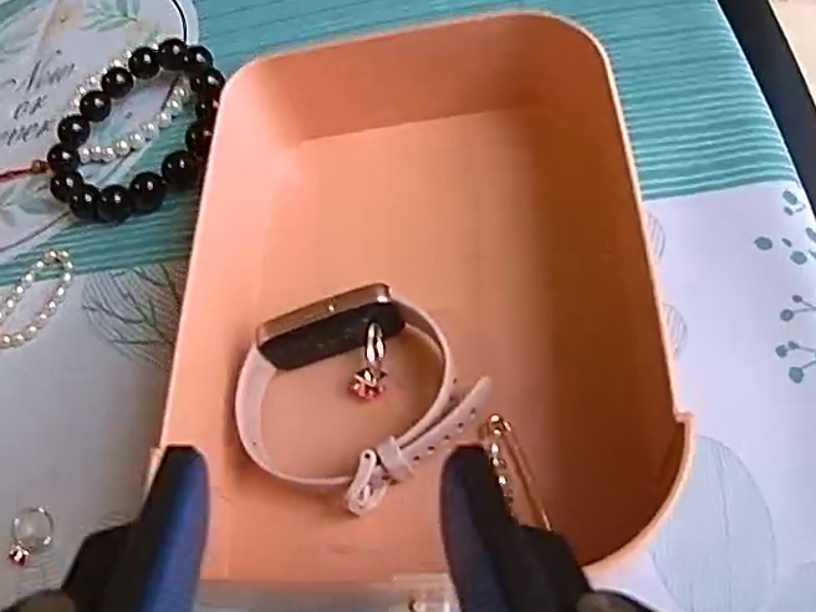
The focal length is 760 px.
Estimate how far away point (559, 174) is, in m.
0.249
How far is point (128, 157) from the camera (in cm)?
32.8
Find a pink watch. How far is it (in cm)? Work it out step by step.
Pixel: (365, 317)
Endpoints: (276, 319), (416, 468)
Span in the image = sqrt((416 - 276)^2 + (468 - 319)^2) = 204 px
Actual span ≈ 6.1 cm
Depth = focal length * actual span / span in the image = 760 * 6.1 / 204 = 22.7 cm
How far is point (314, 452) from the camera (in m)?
0.226
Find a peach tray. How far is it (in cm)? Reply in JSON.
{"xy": [454, 167], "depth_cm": 26.4}
